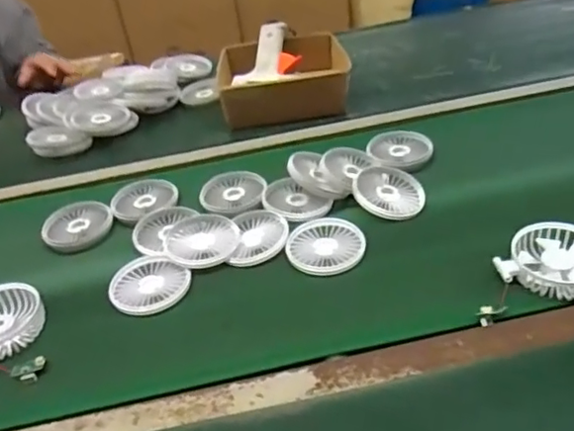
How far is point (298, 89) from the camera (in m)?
0.95
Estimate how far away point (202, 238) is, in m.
0.68
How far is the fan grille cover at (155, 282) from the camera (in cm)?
64.7
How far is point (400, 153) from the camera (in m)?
0.80
